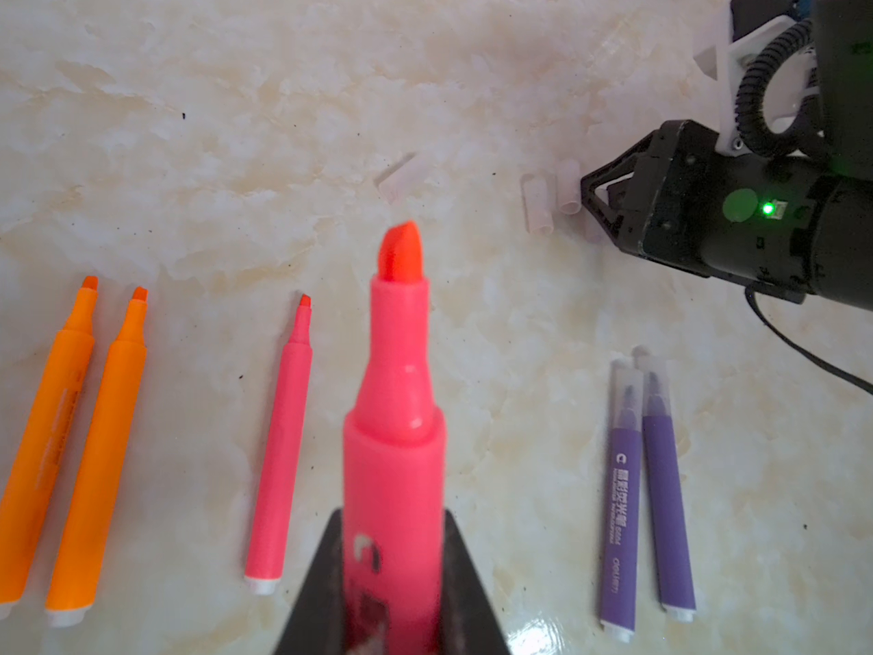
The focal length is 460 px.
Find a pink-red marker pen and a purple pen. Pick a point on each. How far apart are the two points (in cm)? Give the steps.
Pink-red marker pen: pixel (380, 420), depth ≈ 6.1 cm
Purple pen: pixel (626, 380), depth ≈ 28.9 cm
Gap across the image ≈ 15.8 cm
Depth gap = 28.9 - 6.1 = 22.8 cm
Straight-line distance = √(gap across the image² + depth gap²) = √(15.8² + 22.8²) = 27.7 cm
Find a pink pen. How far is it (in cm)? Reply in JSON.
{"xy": [266, 554], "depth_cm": 19.3}
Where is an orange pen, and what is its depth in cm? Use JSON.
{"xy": [10, 549], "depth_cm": 16.8}
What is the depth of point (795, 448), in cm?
32.1
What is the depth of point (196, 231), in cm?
24.3
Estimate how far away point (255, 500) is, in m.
0.208
